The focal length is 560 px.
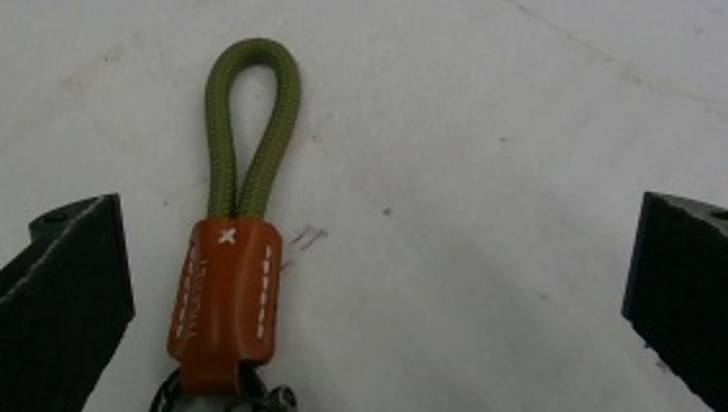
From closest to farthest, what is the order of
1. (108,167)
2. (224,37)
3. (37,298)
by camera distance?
(37,298) → (108,167) → (224,37)

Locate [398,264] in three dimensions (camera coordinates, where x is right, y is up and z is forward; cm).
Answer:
(0.8, -1.4, 13.7)

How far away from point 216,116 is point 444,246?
7.3 centimetres

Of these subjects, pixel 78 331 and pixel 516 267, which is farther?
pixel 516 267

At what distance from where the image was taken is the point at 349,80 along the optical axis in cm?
16.6

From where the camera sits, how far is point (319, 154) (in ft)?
0.503

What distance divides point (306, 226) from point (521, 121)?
0.065m

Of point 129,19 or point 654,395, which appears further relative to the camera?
point 129,19

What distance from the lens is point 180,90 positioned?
0.548 ft

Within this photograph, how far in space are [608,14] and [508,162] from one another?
0.208 feet

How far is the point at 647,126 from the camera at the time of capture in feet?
0.499

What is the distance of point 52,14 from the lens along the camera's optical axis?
7.39 inches

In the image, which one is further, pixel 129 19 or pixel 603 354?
pixel 129 19

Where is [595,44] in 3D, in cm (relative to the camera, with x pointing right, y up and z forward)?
(6.7, 4.7, 16.7)

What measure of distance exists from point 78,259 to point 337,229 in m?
0.074

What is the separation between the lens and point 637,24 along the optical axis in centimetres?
17.0

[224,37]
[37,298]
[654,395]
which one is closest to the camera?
[37,298]

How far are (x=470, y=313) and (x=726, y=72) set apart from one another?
10.1cm

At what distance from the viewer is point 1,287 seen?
6.2 cm

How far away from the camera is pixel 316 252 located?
0.457 feet

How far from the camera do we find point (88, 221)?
0.259 feet

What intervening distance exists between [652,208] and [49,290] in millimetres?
90

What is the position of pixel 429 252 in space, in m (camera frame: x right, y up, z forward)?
(0.016, -0.011, 0.138)
